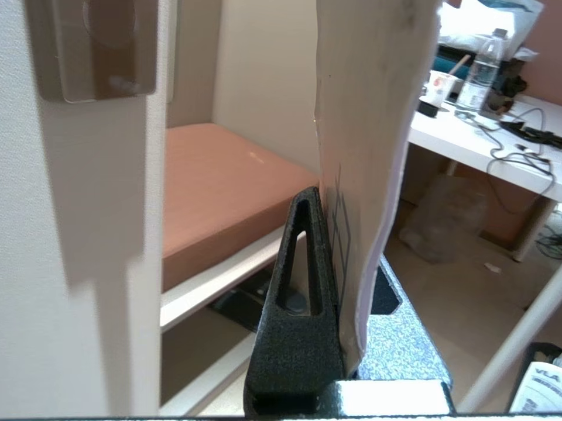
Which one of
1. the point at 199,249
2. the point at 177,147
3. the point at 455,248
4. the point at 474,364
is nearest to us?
the point at 199,249

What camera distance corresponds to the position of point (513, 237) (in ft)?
6.123

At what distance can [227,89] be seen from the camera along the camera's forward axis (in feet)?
3.756

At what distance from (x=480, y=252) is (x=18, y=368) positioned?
1941mm

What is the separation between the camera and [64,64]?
22.7cm

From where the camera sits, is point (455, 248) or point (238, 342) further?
point (455, 248)

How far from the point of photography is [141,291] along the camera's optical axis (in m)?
0.407

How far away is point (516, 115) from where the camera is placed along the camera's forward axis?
1.159 metres

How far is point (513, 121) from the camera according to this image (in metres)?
1.037

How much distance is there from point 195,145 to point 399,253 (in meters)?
1.072

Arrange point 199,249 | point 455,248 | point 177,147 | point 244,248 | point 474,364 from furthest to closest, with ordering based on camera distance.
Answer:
point 455,248, point 474,364, point 177,147, point 244,248, point 199,249

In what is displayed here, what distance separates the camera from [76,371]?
0.377 meters

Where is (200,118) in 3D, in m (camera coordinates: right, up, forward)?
(-0.249, 0.282, 1.186)

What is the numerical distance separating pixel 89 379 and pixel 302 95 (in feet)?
2.646

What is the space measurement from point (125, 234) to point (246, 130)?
2.761 feet

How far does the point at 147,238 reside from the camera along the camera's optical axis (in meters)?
0.380

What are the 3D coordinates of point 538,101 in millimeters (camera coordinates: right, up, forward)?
(991, 420, 1445)

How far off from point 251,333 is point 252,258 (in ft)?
1.220

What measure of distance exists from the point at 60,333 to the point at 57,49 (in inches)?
9.55

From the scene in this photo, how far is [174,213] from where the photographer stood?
2.434 ft

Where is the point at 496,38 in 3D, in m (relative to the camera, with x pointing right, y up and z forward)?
(0.564, 0.452, 0.990)

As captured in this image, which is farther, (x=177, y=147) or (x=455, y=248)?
(x=455, y=248)

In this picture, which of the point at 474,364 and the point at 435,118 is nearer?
the point at 435,118
